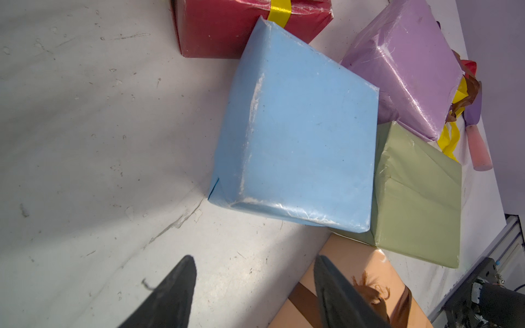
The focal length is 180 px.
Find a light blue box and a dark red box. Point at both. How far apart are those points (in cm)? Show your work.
Light blue box: at (296, 151), depth ≈ 13.8 cm
Dark red box: at (216, 24), depth ≈ 14.4 cm
Offset across the image ≈ 11.2 cm
Depth offset = 14.4 − 13.8 = 0.6 cm
Total distance = √(offset across the image² + depth offset²) = √(11.2² + 0.6²) = 11.2 cm
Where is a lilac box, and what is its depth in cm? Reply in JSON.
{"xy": [400, 55], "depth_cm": 20.1}
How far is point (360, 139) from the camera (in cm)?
16.4
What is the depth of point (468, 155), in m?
0.415
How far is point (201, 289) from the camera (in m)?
0.174
